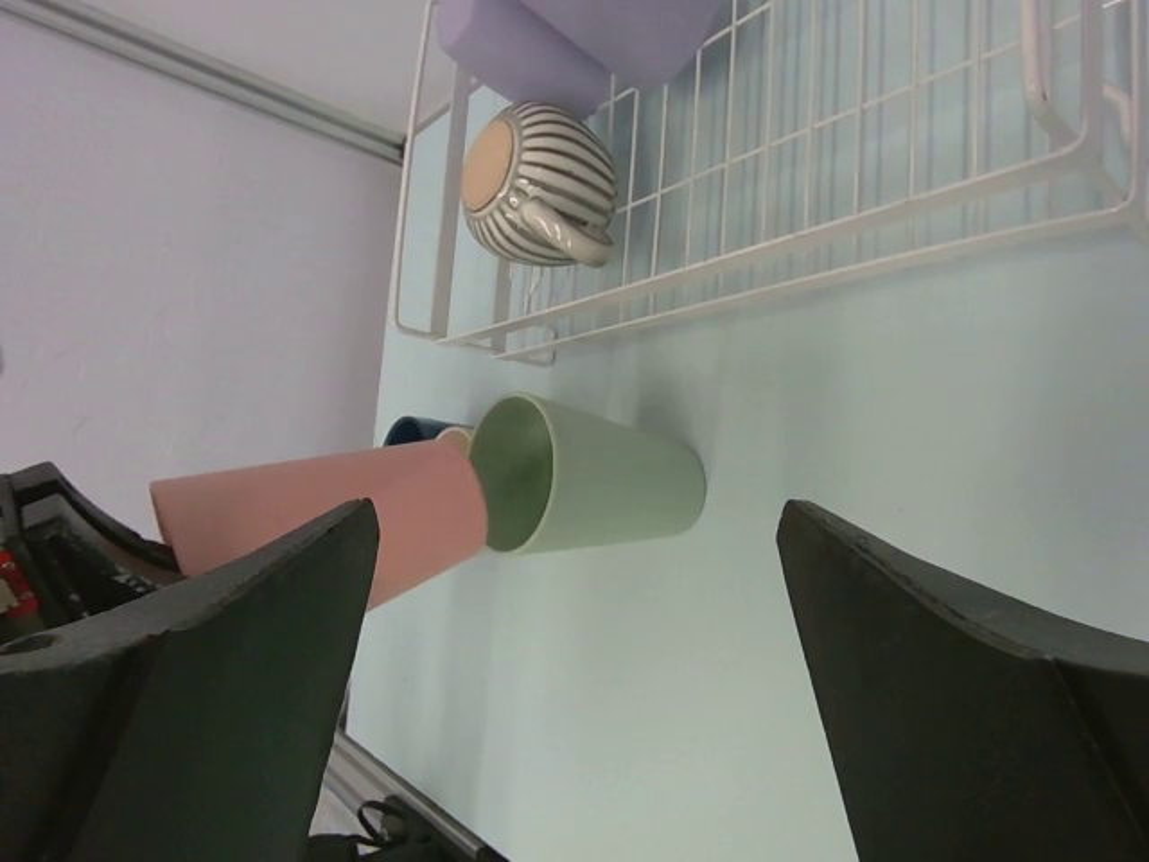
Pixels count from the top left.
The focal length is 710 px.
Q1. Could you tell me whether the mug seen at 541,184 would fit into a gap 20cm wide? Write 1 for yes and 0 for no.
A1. 1

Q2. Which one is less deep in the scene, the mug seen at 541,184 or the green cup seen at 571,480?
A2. the green cup

